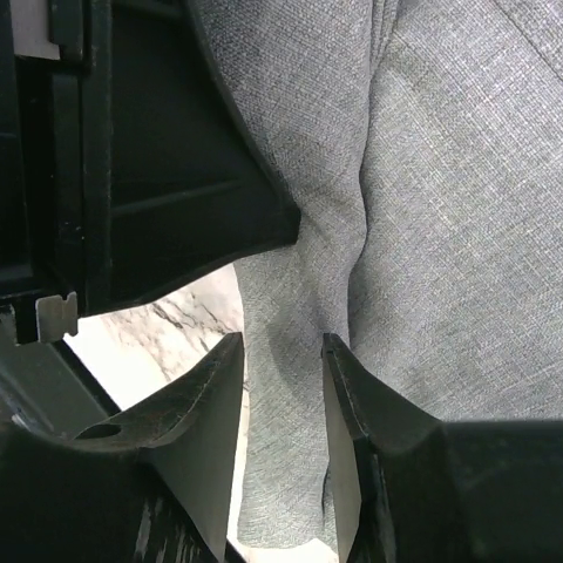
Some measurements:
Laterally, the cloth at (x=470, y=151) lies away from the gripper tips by 6 cm right.
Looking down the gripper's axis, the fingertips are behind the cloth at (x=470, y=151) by 5 cm.
